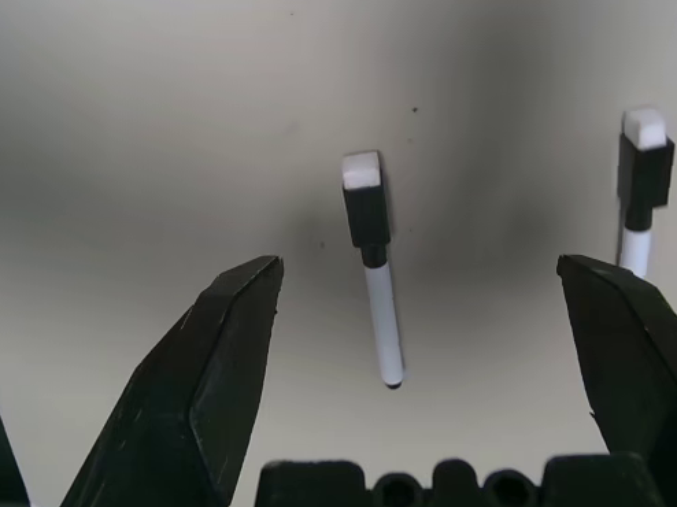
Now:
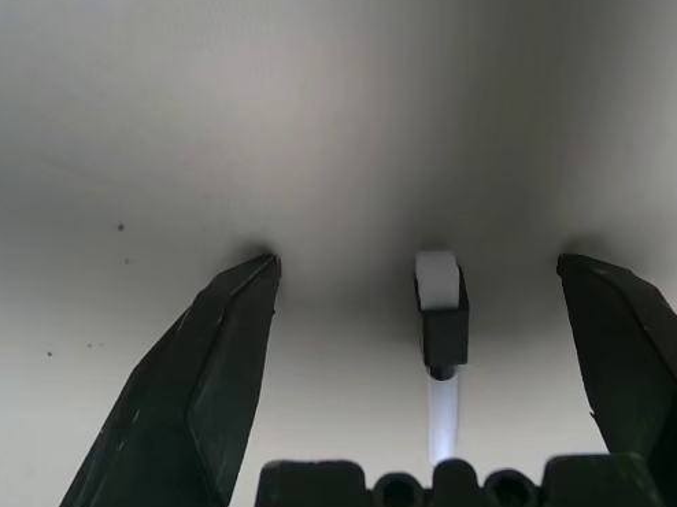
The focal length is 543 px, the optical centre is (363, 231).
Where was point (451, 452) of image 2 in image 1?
hidden
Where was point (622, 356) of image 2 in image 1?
on the gripper
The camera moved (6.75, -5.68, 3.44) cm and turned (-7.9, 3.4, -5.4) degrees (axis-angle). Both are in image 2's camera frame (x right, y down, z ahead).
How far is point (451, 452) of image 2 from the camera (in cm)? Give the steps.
Match in image 1: hidden, so can't triangulate
Estimated depth ~ 17.8 cm
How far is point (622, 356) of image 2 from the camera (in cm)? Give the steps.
Match in image 1: it moves with the camera, so can't triangulate
Estimated depth ~ 9.6 cm
